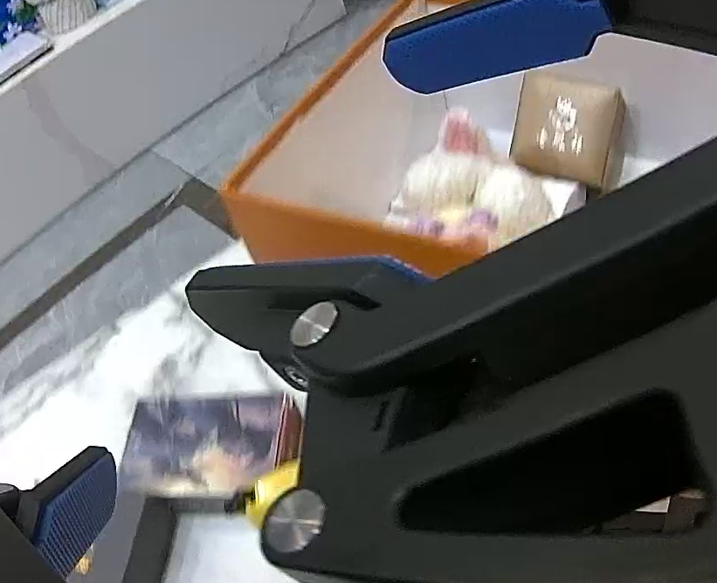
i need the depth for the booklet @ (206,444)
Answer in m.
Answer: The depth is 0.300 m.
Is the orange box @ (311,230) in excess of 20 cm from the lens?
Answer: yes
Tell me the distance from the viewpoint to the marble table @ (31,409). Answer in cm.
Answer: 37.2 cm from the camera.
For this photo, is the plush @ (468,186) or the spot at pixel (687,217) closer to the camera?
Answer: The spot at pixel (687,217) sits closer.
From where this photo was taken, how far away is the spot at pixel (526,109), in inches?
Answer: About 13.9 in.
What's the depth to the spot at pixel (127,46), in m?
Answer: The depth is 1.198 m.
